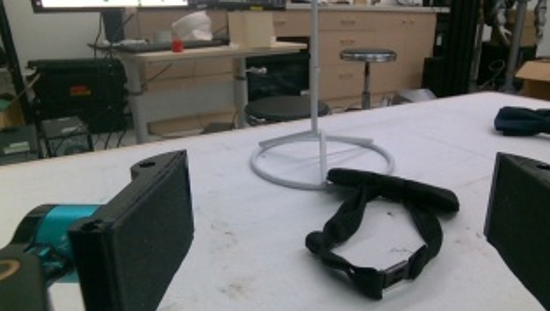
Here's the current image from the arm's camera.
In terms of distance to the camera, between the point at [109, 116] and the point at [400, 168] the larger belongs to the point at [109, 116].
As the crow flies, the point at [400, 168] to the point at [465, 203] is 0.08 m.
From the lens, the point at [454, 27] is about 1.36 m away.
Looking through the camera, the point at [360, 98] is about 3.21 m away.
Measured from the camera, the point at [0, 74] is 2.52 m away.
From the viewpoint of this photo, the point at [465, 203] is 0.28 m away.
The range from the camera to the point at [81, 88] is 2.54 m.
